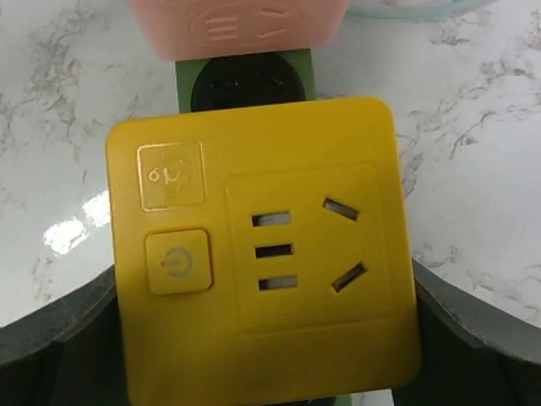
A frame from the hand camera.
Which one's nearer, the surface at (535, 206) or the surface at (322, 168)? the surface at (322, 168)
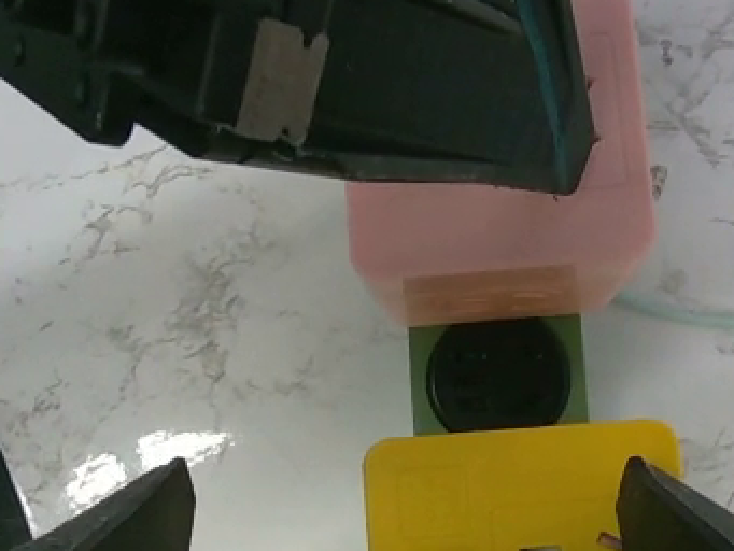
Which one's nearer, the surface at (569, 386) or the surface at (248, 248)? the surface at (569, 386)
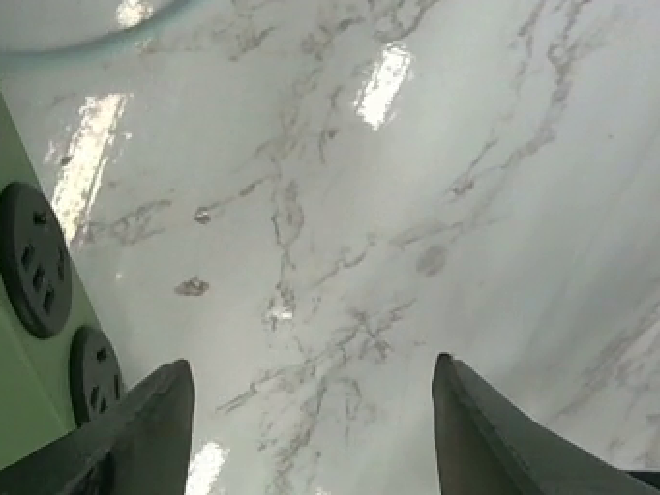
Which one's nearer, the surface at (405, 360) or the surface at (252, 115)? the surface at (252, 115)
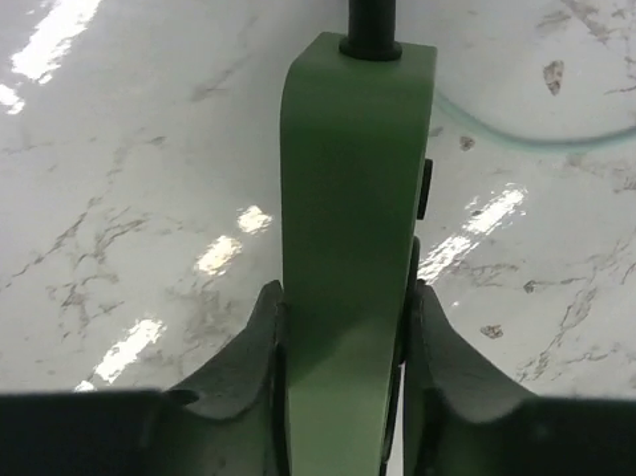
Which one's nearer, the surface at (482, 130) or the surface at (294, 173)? the surface at (294, 173)
